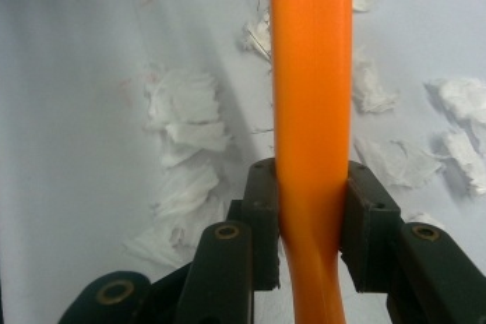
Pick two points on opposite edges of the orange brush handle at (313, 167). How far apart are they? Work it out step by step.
Real span ≈ 2.0 cm
Endpoints: (277, 167), (347, 167)
Span in the image = 347 − 277 = 70 px
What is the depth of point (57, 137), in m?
0.198
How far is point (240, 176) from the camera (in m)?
0.204
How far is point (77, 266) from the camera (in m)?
0.173
